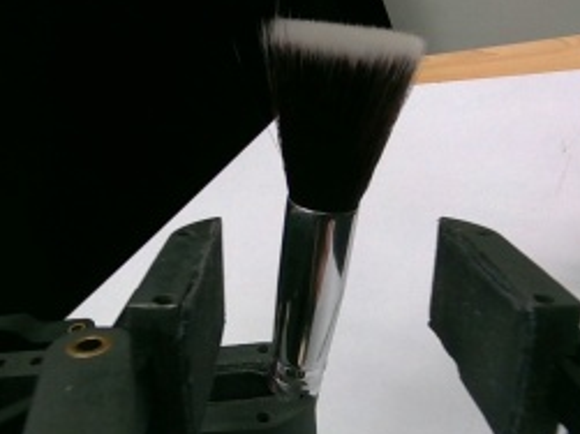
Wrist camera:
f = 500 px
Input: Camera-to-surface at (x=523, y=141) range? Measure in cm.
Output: approx. 35.8 cm
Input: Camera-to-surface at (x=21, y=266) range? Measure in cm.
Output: approx. 118.0 cm
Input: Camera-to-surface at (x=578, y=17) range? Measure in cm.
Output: approx. 136.5 cm
